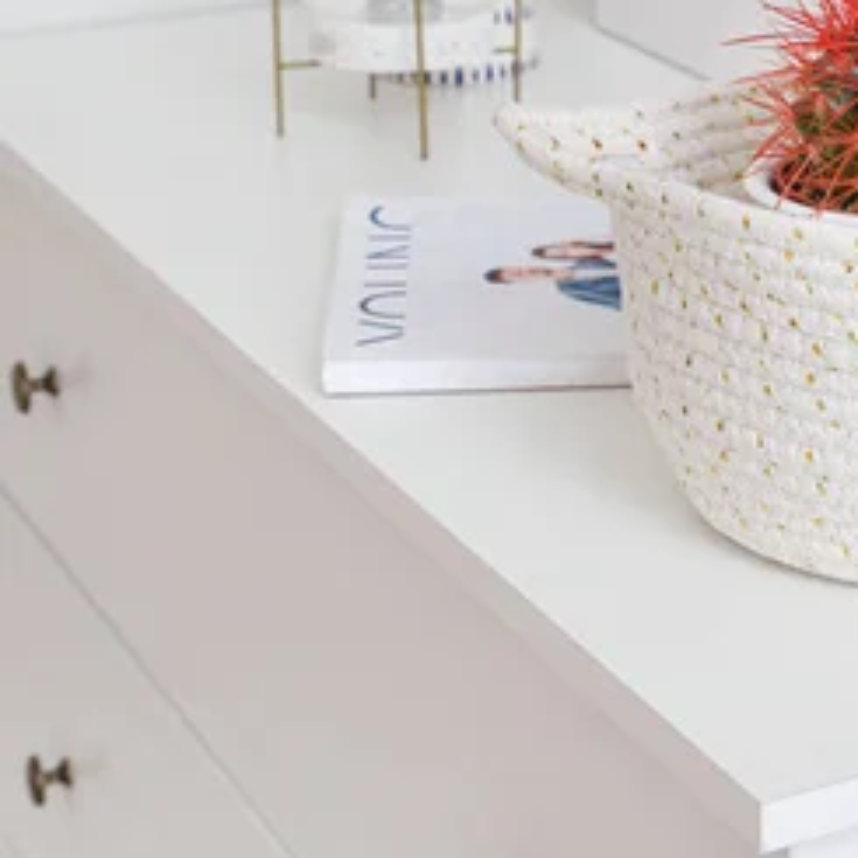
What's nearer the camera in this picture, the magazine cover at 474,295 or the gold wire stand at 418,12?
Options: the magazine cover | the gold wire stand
the magazine cover
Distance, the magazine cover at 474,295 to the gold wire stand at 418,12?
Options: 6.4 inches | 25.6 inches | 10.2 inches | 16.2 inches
10.2 inches
